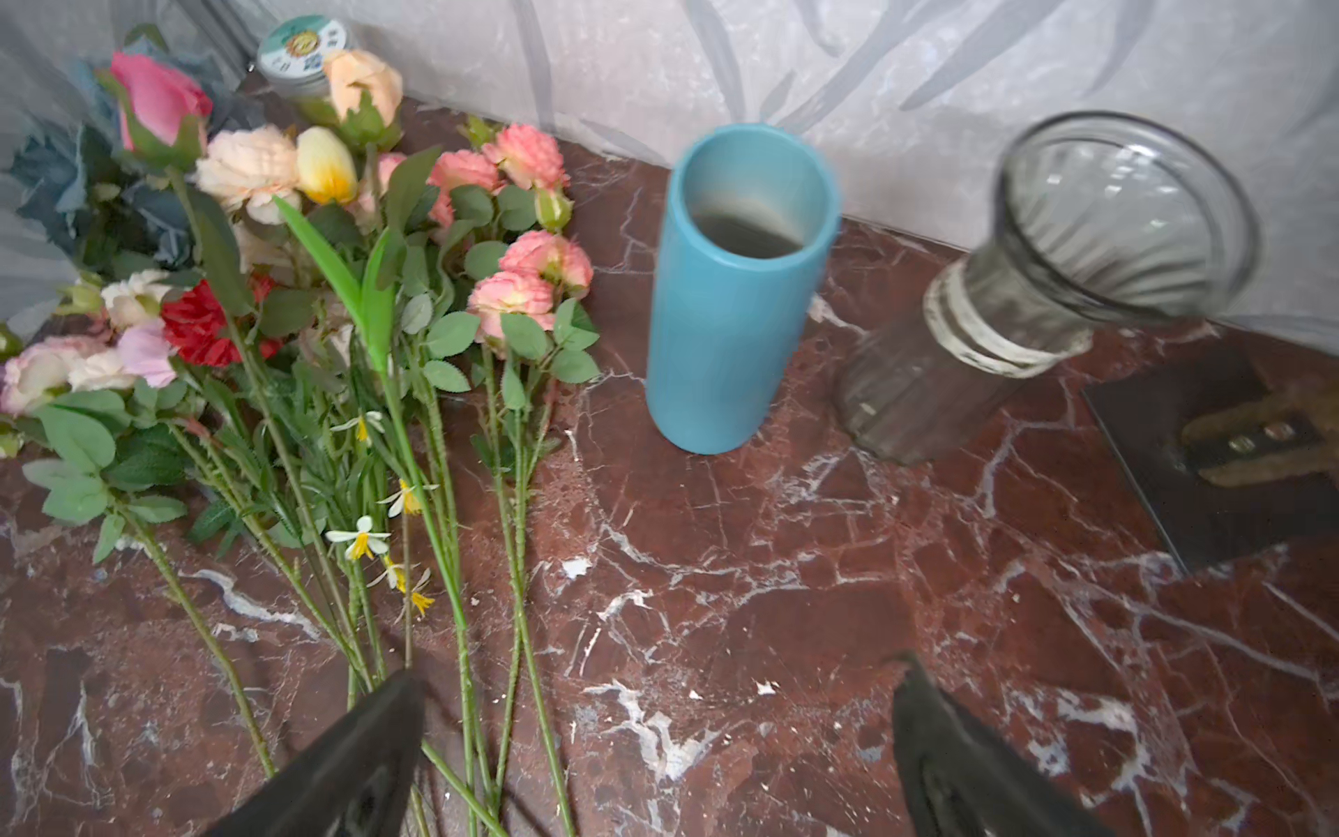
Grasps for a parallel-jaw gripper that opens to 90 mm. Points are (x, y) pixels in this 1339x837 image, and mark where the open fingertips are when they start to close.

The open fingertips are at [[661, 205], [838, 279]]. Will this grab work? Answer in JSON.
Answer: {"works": true}

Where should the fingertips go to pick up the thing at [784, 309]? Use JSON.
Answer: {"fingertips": [[646, 236], [838, 276]]}

